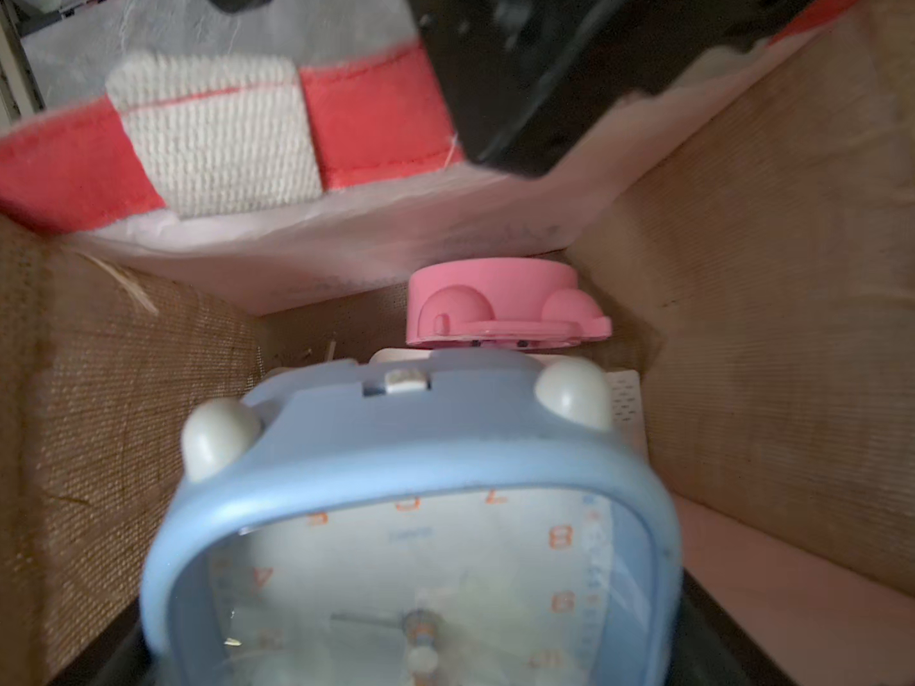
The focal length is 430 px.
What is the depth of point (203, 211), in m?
0.109
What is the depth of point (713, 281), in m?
0.195
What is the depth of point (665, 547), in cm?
6.5
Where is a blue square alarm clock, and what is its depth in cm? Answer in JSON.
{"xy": [416, 551], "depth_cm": 7.6}
